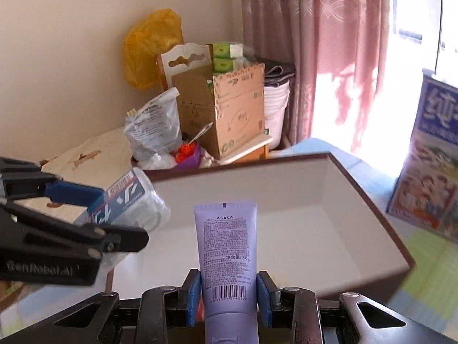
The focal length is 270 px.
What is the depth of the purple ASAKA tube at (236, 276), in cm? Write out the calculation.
Physical size ≈ 2.7 cm
Edge pixels: (201, 277), (256, 276)
Size in pixels = √((256 − 201)² + (277 − 276)²) = 55 px
Distance = focal length × physical size / size in pixels = 270 × 2.7 / 55 = 13.3 cm
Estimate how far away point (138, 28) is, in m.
1.180
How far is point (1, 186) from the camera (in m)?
0.126
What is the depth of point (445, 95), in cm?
27.9
